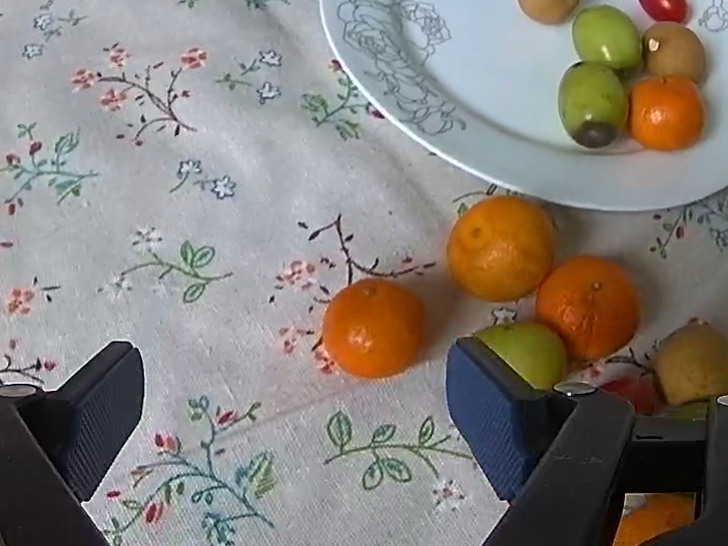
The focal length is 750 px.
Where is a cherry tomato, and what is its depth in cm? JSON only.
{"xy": [660, 0], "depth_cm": 31.2}
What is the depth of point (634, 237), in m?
0.25
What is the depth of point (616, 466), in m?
0.08
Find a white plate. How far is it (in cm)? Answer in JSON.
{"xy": [427, 27], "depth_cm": 31.0}
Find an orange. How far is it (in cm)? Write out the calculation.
Pixel: (499, 244)
Opposite edges: (446, 248), (552, 248)
Size in pixels = 552 - 446 = 106 px
Physical size ≈ 3.3 cm
Depth = focal length × physical size / size in pixels = 750 × 3.3 / 106 = 23.3 cm
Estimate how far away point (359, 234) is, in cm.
24.9
